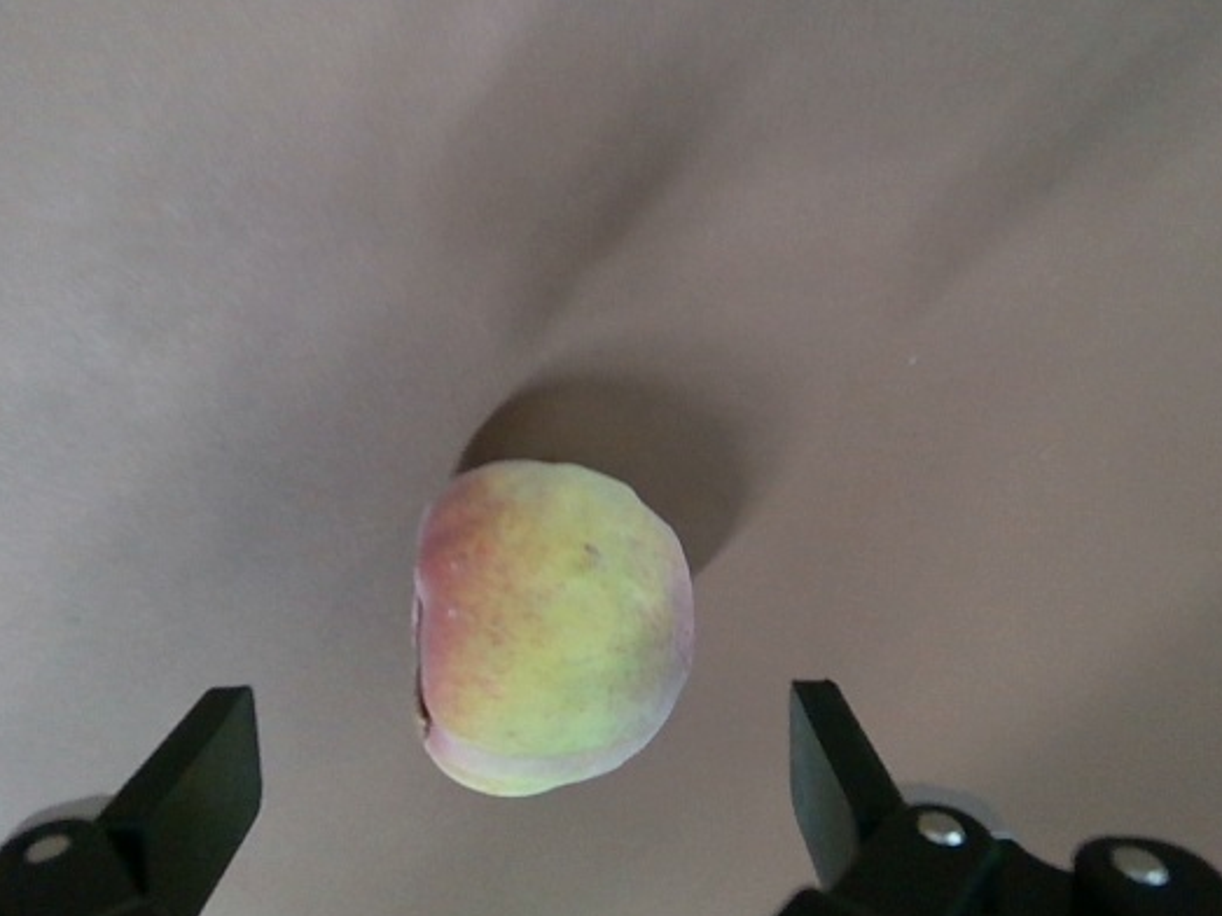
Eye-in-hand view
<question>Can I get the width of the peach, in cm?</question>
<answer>6.7 cm</answer>
